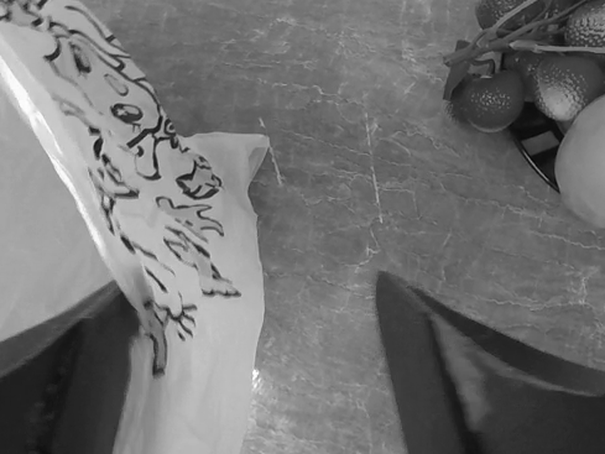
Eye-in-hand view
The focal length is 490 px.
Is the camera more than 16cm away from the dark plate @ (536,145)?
yes
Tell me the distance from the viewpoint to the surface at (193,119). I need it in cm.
I'd estimate 44.3cm.
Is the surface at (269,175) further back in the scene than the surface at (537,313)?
yes
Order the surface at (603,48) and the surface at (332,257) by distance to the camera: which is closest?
Looks like the surface at (603,48).
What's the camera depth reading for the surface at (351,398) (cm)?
Roughly 36.1cm.
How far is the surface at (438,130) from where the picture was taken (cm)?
About 38.2cm from the camera.
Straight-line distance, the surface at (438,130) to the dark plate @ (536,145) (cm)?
Around 7.2cm, point to point.
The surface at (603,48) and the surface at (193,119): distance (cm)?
It comes to 31.5cm.
